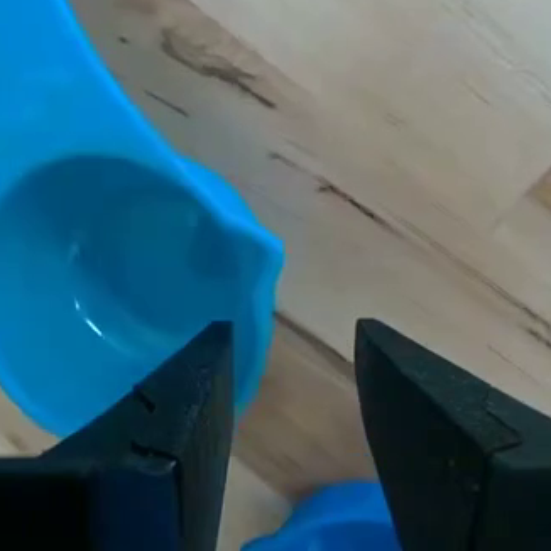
Question: Move the end effector until it points at the teal measuring cup — how far in each direction, sideways and vertical?
a) 44 mm left, 7 mm up
b) 44 mm right, 7 mm up
Answer: a

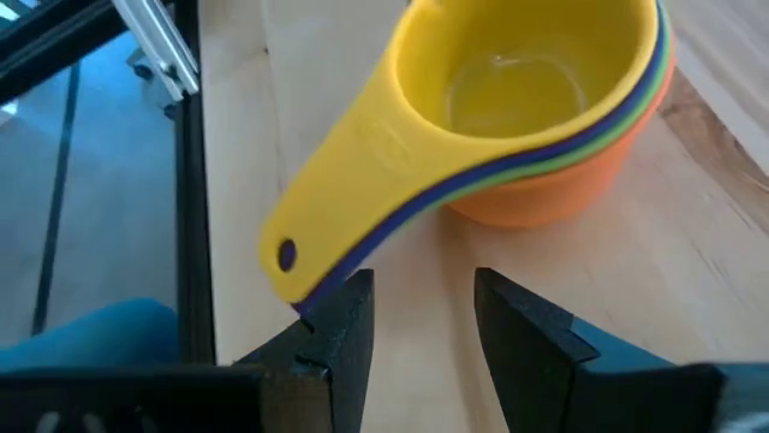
Question: Move the end effector until it points at the yellow cup seen at [502, 72] — how far in each direction, sideways and vertical?
a) 27 mm right, 55 mm down
b) 27 mm left, 55 mm up
c) 27 mm left, 55 mm down
d) 27 mm right, 55 mm up
Answer: d

